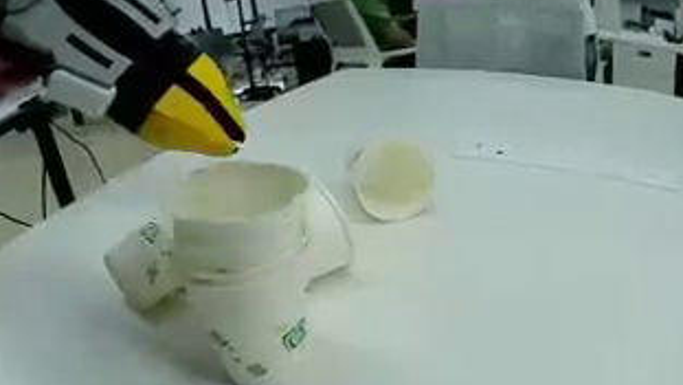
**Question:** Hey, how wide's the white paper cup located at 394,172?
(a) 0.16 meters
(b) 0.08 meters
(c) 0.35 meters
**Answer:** b

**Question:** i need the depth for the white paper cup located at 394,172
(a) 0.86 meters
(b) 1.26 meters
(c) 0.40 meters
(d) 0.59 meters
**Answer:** c

